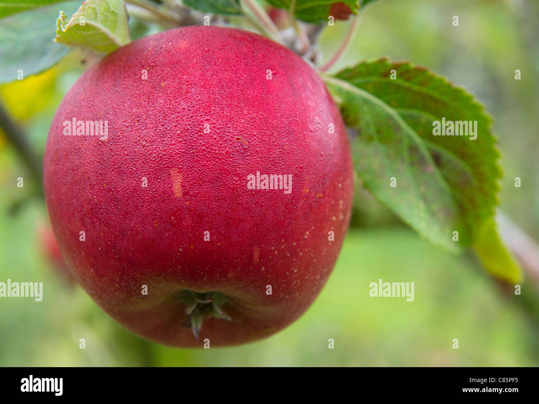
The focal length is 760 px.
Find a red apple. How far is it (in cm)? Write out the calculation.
Pixel: (199, 186)
Opposite edges: (184, 28), (217, 345)
Size in the image = √((217 - 184)² + (345 - 28)²) = 319 px
True size ≈ 7.0 cm
Distance = focal length × true size / size in the image = 760 × 7.0 / 319 = 16.7 cm
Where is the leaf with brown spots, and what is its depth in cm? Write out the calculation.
Pixel: (420, 154)
Opposite edges: (360, 63), (479, 233)
Size in the image = √((479 - 360)² + (233 - 63)²) = 208 px
True size ≈ 5.3 cm
Distance = focal length × true size / size in the image = 760 × 5.3 / 208 = 19.4 cm
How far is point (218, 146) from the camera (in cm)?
16.0
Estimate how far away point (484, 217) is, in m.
0.20
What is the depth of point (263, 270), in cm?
16.8
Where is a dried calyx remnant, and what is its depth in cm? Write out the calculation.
Pixel: (202, 308)
Opposite edges: (181, 324), (226, 298)
Size in the image = √((226 - 181)² + (324 - 298)²) = 52 px
True size ≈ 1.2 cm
Distance = focal length × true size / size in the image = 760 × 1.2 / 52 = 17.5 cm
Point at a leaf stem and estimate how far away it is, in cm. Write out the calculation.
Pixel: (343, 44)
Opposite edges: (325, 71), (359, 17)
Size in the image = √((359 - 325)² + (71 - 17)²) = 64 px
True size ≈ 1.7 cm
Distance = focal length × true size / size in the image = 760 × 1.7 / 64 = 20.2 cm
